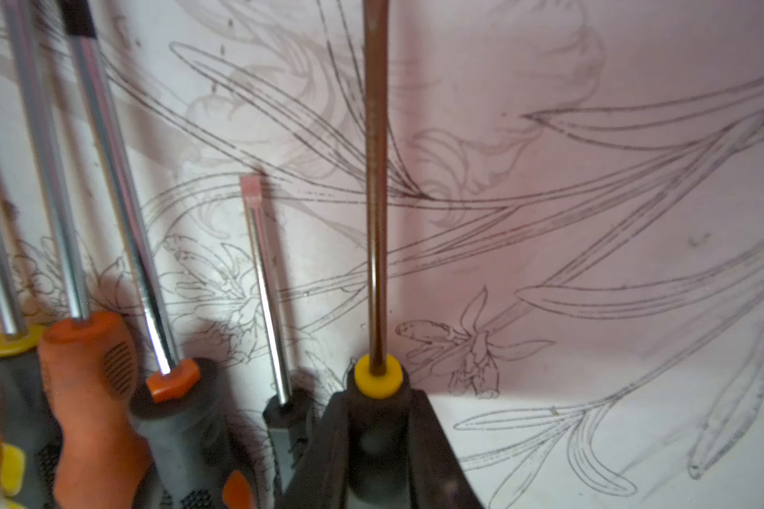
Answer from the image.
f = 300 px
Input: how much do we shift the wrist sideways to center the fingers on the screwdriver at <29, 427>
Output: Left 12.0 centimetres
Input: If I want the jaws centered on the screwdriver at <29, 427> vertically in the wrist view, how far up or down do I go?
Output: Down 1.1 centimetres
